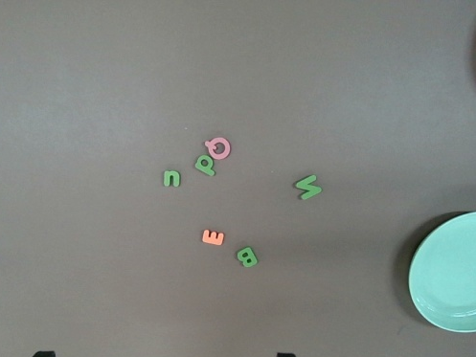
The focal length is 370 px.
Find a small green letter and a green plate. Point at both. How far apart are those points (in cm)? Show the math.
Small green letter: at (246, 256), depth ~ 60.2 cm
Green plate: at (450, 270), depth ~ 59.4 cm
Offset in the image plane ~ 33.0 cm
Depth offset = 60.2 - 59.4 = 0.8 cm
Straight-line distance = sqrt(offset in the image plane**2 + depth offset**2) = sqrt(33.0**2 + 0.8**2) = 33.0 cm
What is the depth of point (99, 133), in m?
0.570
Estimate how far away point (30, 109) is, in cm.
56.6
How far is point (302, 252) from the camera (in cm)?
60.1
